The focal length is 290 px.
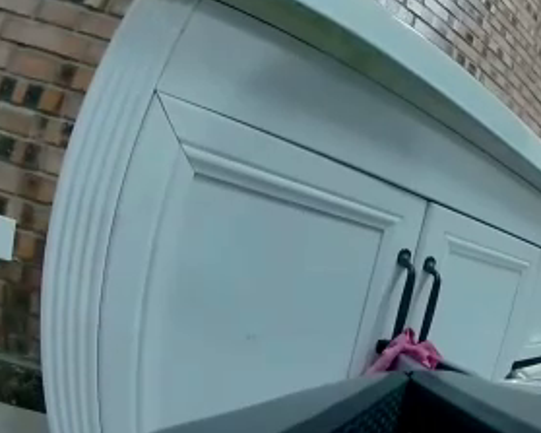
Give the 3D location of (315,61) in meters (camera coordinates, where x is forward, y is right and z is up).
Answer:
(0.257, 0.033, 0.144)

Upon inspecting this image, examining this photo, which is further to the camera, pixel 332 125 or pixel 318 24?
pixel 332 125

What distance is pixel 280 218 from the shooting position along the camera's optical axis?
0.269 metres

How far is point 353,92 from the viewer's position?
10.52 inches

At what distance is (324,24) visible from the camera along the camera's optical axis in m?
0.219

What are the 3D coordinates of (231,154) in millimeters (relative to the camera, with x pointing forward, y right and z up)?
(253, -33, 51)

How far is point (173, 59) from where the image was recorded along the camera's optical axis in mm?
236

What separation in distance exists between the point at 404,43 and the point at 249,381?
1.152 ft

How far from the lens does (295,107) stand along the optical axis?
25.9 centimetres

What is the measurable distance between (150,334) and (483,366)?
0.458 m

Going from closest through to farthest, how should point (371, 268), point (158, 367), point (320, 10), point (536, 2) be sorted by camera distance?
point (320, 10)
point (158, 367)
point (371, 268)
point (536, 2)

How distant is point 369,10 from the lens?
0.711 ft

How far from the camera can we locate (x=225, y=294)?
26.5 centimetres

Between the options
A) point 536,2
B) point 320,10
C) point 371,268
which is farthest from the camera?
point 536,2

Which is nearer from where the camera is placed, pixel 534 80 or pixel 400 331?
pixel 400 331

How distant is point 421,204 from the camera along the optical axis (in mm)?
296

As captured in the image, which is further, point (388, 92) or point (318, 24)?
point (388, 92)

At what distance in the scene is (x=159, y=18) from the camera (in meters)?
0.229

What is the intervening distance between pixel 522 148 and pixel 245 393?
435mm

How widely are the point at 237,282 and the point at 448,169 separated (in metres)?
0.264

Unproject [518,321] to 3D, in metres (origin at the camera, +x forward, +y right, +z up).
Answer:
(0.355, 0.402, -0.189)

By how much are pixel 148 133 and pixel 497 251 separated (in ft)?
1.437

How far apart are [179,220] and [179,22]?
160mm
